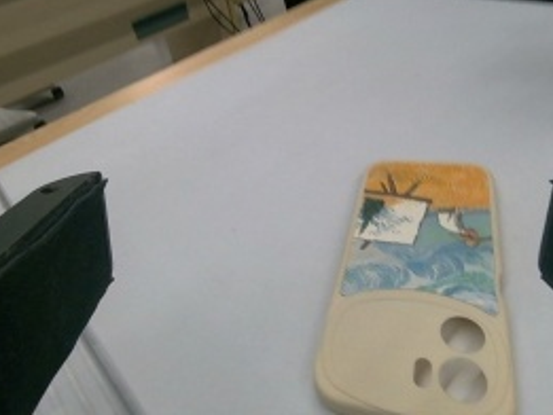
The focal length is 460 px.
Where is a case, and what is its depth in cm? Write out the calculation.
Position in the image: (422, 289)
Opposite edges: (335, 287), (498, 287)
Size in pixels = 498 - 335 = 163 px
True size ≈ 7.8 cm
Distance = focal length * true size / size in pixels = 460 * 7.8 / 163 = 22.0 cm
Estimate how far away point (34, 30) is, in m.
1.36
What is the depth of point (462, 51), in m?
0.45
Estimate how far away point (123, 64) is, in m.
2.31
